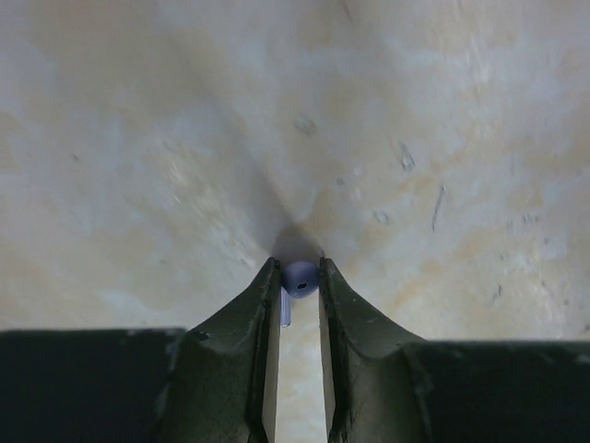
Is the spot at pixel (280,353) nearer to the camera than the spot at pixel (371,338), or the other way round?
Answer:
The spot at pixel (371,338)
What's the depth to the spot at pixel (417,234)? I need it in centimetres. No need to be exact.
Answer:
14 centimetres
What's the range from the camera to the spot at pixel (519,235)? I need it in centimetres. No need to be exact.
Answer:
14 centimetres
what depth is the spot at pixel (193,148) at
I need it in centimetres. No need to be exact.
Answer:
13 centimetres
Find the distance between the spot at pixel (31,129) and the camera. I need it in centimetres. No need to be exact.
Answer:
12 centimetres
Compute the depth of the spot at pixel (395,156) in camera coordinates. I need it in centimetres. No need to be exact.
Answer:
13 centimetres
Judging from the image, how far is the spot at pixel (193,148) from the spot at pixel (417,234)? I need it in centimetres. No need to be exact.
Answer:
9 centimetres
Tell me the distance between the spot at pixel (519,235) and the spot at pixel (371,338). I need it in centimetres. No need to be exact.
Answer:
10 centimetres
